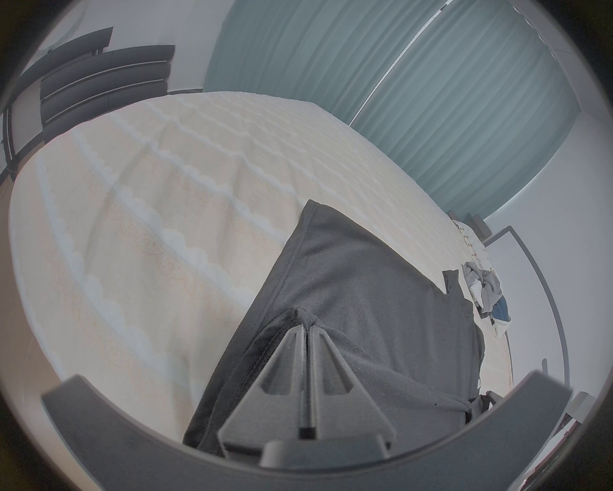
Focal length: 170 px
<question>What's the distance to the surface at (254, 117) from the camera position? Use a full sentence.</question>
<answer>The surface at (254, 117) lies at roughly 0.341 m from the camera.</answer>
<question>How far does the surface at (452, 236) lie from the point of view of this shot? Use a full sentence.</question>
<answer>From the viewpoint of this photo, the surface at (452, 236) is 0.738 m away.</answer>
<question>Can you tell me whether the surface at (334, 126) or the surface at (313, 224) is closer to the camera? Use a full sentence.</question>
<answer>The surface at (334, 126) and the surface at (313, 224) differ in depth, and the closer of them is the surface at (313, 224).</answer>
